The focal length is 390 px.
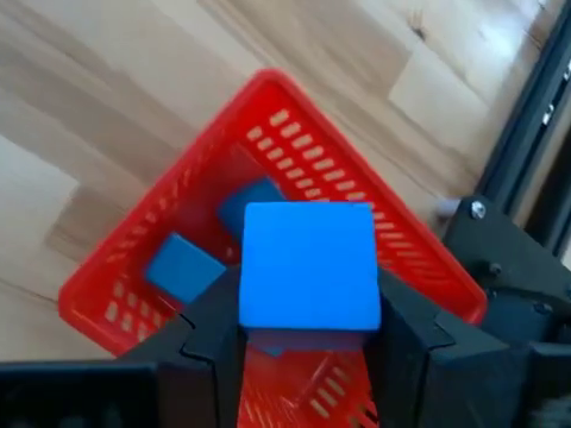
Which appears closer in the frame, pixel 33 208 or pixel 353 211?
pixel 353 211

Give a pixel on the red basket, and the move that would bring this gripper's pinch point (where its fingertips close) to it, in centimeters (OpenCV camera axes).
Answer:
(130, 279), offset (-7.6, 1.2, 6.5)

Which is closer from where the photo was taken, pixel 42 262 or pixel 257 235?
pixel 257 235

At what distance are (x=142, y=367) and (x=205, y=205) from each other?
0.159 meters

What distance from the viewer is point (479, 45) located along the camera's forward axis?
26.2 cm

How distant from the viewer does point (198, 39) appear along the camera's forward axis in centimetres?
18.7

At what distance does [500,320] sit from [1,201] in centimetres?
23.6

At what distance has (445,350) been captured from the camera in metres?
0.062

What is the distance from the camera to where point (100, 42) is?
16.9cm

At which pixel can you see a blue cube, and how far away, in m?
[307, 264], 0.082 m

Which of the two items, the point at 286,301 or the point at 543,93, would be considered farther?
the point at 543,93

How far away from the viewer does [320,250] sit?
8.3cm

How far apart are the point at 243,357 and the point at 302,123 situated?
0.099m

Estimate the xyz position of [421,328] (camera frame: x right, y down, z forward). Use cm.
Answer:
(2.4, 2.0, 7.0)

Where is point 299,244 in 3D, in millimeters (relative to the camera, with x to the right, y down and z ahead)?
(3, 7, 84)

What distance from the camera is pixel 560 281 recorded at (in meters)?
0.262

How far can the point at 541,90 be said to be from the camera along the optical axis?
266 mm

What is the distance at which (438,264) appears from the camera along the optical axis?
0.184 meters

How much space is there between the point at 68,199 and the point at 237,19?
0.397 ft
